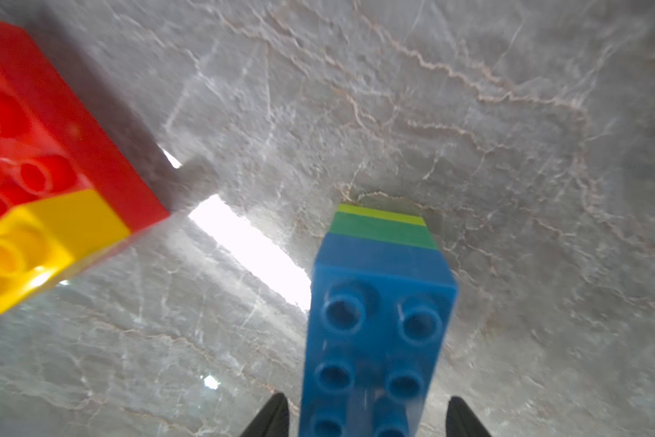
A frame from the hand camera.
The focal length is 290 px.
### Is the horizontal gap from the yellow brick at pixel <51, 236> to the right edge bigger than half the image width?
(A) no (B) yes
(B) yes

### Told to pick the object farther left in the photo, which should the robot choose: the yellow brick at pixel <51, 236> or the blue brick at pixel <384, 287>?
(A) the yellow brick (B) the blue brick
(A) the yellow brick

